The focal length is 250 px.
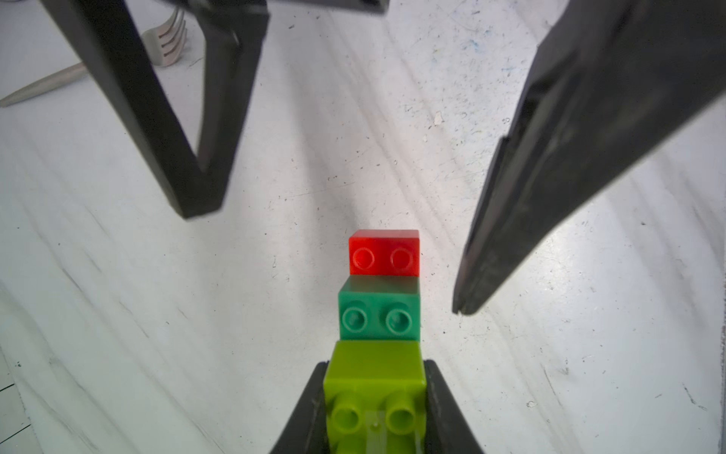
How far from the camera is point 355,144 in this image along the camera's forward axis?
188 millimetres

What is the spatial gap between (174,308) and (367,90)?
0.240 m

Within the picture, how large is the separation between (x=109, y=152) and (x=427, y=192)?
26.0 centimetres

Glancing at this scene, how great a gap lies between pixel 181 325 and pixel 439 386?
0.255m

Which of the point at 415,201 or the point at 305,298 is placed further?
the point at 305,298

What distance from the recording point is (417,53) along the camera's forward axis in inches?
6.83

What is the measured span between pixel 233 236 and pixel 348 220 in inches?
3.84

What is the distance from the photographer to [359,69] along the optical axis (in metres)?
0.179

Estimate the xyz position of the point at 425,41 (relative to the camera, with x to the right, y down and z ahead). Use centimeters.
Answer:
(3.3, -11.8, 17.2)

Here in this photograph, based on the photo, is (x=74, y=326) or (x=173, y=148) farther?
(x=74, y=326)

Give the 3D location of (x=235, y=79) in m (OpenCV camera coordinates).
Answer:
(-0.051, -0.050, 0.091)

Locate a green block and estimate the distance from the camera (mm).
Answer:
(379,318), 85 mm

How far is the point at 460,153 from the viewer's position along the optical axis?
18.2 cm

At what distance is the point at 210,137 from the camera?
0.319ft

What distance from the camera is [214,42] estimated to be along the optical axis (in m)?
0.085

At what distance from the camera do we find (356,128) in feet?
0.609

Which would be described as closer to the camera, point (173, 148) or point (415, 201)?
point (173, 148)

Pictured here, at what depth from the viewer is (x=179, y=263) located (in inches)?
8.65
